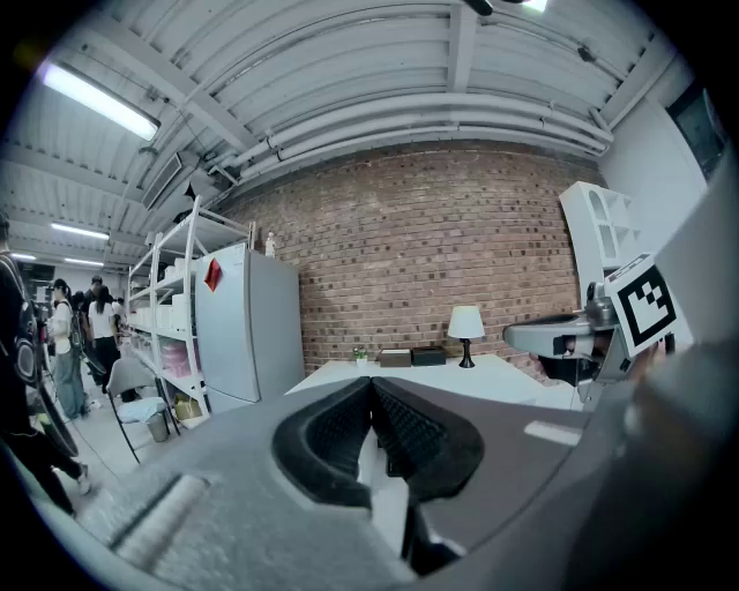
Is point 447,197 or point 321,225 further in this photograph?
point 321,225

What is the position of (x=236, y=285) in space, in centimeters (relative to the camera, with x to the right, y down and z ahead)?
(-68.5, -4.3, 77.8)

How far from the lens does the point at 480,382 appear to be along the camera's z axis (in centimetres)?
71.4

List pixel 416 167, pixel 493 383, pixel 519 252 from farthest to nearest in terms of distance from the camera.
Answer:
pixel 416 167 → pixel 519 252 → pixel 493 383

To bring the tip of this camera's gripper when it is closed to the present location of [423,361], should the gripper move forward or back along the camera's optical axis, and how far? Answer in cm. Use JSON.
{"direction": "forward", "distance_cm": 92.0}

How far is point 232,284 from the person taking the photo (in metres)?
0.784

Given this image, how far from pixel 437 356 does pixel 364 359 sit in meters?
0.462

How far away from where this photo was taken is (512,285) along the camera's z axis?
3.445 ft

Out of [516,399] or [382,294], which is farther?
[382,294]

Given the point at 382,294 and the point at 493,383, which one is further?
the point at 382,294

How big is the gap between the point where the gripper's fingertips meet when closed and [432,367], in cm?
104.4

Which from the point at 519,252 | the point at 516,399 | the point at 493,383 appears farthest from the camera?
the point at 519,252

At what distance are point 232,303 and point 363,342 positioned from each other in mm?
874

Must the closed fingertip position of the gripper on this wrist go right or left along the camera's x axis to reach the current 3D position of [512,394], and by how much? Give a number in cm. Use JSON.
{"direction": "right", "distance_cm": 58.7}

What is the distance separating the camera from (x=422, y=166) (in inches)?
47.41

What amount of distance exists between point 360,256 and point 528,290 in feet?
4.186

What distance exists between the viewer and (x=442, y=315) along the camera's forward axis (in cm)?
114.6

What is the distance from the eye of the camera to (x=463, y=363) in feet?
3.073

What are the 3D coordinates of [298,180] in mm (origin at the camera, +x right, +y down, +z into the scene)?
(-673, -1087, 1440)

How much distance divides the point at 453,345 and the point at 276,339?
116.8cm

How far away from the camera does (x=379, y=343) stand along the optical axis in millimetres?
1227

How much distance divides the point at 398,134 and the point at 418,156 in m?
0.243

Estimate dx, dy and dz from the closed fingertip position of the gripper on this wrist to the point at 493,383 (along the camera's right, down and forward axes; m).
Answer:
(0.585, 0.375, 0.566)

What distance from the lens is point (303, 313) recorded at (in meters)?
1.362

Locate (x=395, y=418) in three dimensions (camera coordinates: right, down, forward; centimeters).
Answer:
(1.3, 6.2, 7.5)

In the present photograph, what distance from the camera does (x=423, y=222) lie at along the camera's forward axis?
1193 millimetres

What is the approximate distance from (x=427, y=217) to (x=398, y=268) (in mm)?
438
